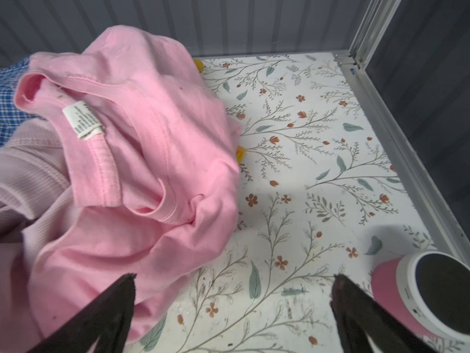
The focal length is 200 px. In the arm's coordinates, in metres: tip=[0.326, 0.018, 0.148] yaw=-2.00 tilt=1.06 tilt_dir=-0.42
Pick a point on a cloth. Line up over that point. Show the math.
Cloth: pixel (153, 173)
Spot straight below the gripper: (237, 302)
Gap right in the picture ≈ -0.066 m
Gap up in the picture ≈ 0.081 m
Picture right, in the arm's axes = (cos(yaw), sin(yaw)) = (cos(-2.00), sin(-2.00)) = (-0.416, -0.909)
Picture up, in the arm's axes = (-sin(yaw), cos(yaw)) = (0.909, -0.416)
Move = gap right · picture right + gap up · picture up = -0.066 · (-0.416, -0.909) + 0.081 · (0.909, -0.416) = (0.101, 0.026) m
New position = tip + move = (0.326, 0.018) + (0.101, 0.026) = (0.427, 0.044) m
Length of the move = √(0.101² + 0.026²) = 0.104 m
Lined up to begin with (within 0.02 m)? 0.104 ≥ 0.02, so no
